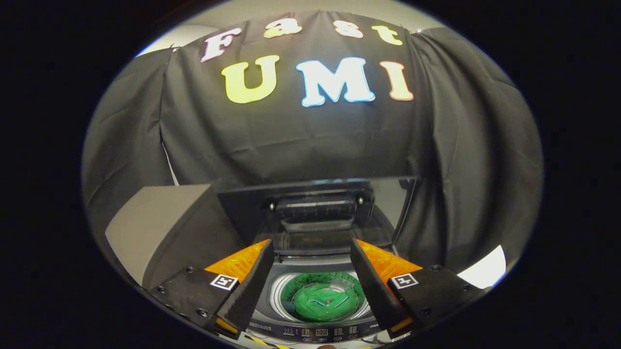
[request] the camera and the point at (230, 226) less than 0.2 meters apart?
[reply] no
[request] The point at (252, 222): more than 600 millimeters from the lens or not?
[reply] no
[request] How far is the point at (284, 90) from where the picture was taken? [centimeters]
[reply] 65.3 centimeters
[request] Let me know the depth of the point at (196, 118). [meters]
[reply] 0.635 meters
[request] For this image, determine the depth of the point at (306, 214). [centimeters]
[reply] 26.3 centimeters
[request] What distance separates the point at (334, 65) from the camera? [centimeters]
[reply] 58.6 centimeters
